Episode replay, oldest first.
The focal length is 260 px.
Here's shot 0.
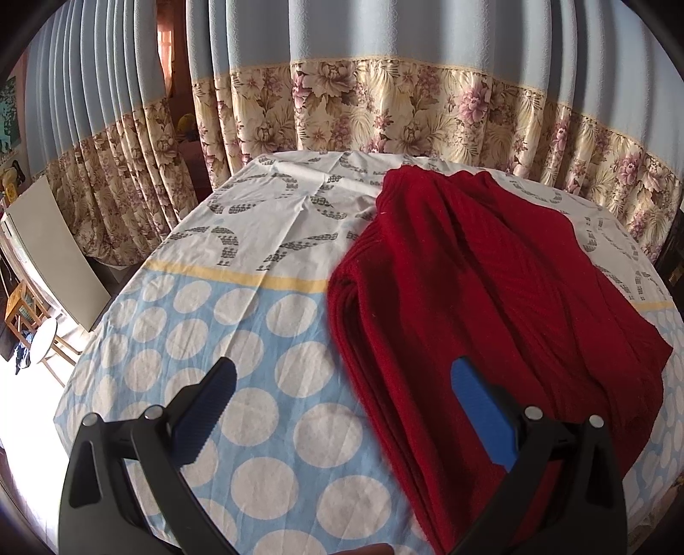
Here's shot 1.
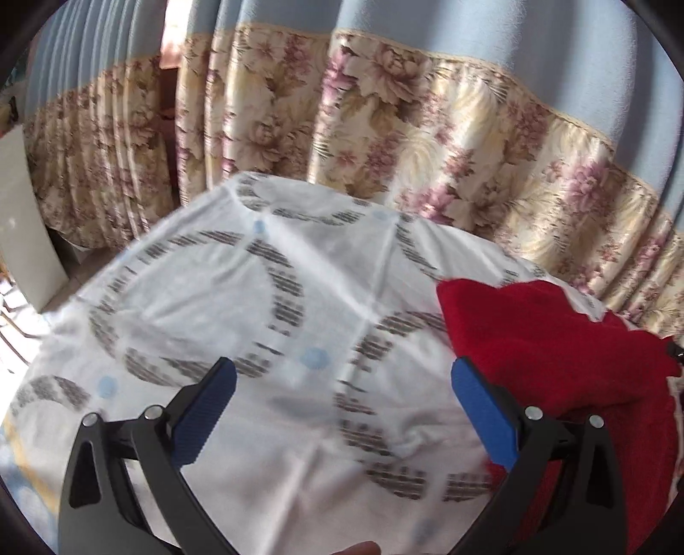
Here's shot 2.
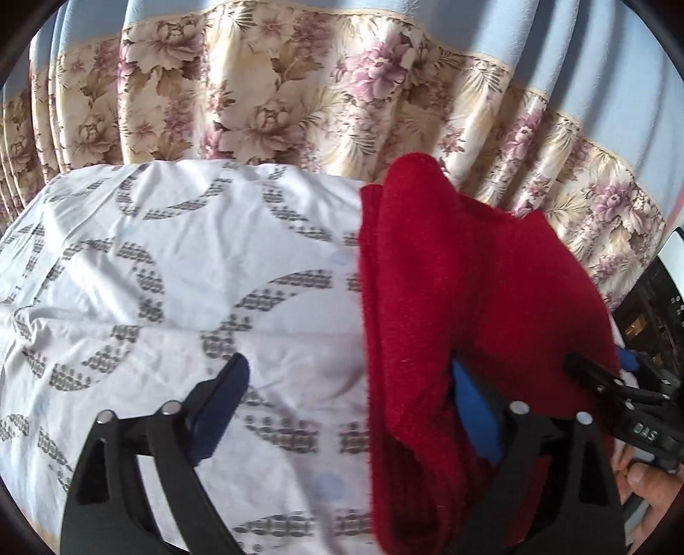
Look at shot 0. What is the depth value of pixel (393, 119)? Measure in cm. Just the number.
60.8
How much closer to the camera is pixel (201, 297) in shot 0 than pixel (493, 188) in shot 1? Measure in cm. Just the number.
17.9
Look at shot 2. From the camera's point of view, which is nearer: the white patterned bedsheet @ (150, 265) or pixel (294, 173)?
white patterned bedsheet @ (150, 265)
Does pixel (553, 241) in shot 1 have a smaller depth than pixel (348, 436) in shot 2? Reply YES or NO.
NO
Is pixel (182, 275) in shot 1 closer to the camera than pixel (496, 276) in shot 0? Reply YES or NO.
YES
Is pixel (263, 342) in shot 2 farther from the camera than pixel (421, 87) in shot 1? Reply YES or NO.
NO
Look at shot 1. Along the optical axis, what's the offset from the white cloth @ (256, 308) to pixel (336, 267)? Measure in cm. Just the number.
3.9
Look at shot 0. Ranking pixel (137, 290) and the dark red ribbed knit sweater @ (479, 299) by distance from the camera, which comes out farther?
pixel (137, 290)
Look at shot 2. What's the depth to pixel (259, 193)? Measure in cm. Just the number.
25.0
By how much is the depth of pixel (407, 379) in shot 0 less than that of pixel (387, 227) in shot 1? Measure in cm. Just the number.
11.8
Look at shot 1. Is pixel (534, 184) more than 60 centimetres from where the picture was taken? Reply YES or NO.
NO
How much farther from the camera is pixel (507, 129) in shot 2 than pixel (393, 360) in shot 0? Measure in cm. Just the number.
20.3
